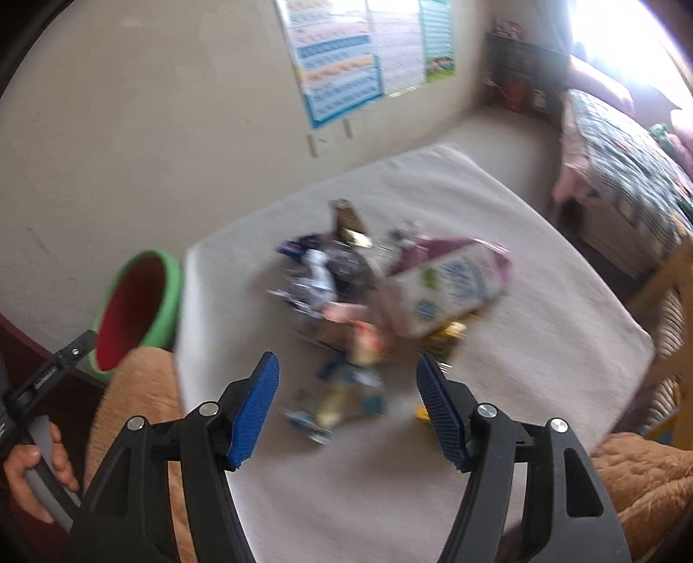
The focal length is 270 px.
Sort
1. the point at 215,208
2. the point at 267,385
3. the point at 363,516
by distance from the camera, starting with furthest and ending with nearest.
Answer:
the point at 215,208 > the point at 363,516 > the point at 267,385

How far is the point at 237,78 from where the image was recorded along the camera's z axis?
454mm

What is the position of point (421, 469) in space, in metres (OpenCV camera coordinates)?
(0.068, 0.159, 0.193)

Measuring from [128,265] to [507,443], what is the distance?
1.892 ft

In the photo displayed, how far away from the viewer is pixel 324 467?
8.16 inches

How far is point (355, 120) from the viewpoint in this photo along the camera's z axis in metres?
0.831

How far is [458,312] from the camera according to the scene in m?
0.219

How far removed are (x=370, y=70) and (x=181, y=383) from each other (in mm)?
1072

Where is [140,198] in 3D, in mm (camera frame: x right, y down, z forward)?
(-470, -213, 445)

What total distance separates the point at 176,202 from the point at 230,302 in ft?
1.322

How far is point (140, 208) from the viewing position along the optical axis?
457 mm

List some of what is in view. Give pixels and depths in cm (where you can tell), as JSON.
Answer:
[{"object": "white cloth", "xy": [541, 303], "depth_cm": 25.6}, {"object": "bin", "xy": [138, 312], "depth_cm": 43.8}, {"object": "patterned cover", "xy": [627, 173]}]

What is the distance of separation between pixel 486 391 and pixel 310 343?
18.9 cm

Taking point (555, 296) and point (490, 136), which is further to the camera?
point (490, 136)

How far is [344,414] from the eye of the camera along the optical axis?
9.19 inches

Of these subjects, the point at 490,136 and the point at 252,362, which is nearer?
the point at 252,362

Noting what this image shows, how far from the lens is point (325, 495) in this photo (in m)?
0.191

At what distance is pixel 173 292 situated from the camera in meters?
0.324
